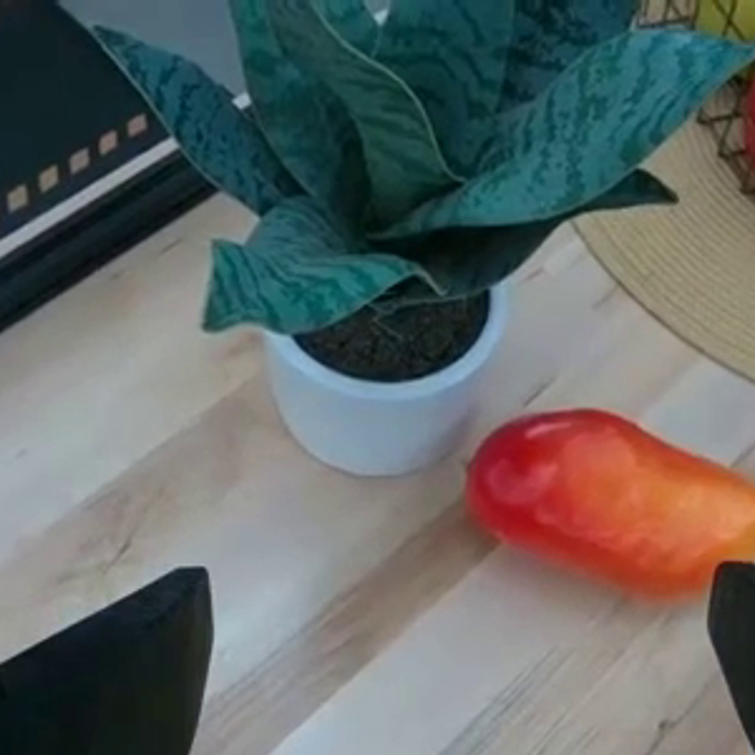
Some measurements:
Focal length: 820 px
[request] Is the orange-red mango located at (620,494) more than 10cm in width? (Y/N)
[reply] N
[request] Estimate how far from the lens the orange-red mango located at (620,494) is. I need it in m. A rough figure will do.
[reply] About 0.30m from the camera.
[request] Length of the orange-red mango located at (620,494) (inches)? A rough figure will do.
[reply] Somewhere around 4in.
